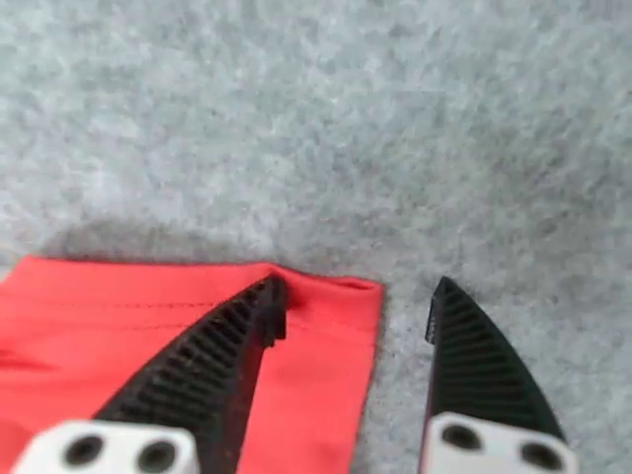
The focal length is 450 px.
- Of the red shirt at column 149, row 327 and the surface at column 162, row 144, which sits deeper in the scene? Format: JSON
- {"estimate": "red shirt at column 149, row 327"}
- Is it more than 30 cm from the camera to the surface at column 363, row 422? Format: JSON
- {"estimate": false}
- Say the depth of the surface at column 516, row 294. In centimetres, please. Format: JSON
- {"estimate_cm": 11.9}
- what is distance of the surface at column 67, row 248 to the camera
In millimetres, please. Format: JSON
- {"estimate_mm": 118}
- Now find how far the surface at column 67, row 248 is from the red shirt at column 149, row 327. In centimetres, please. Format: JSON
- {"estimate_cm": 3.0}
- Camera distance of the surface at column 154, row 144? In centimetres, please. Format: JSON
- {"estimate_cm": 10.5}
